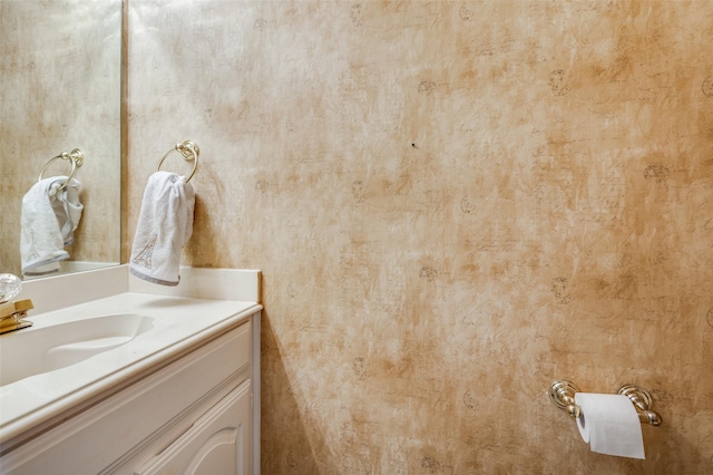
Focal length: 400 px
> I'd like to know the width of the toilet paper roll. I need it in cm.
10.0
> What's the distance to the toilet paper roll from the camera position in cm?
66.2
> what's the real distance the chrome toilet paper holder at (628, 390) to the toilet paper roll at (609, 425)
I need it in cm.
9.6
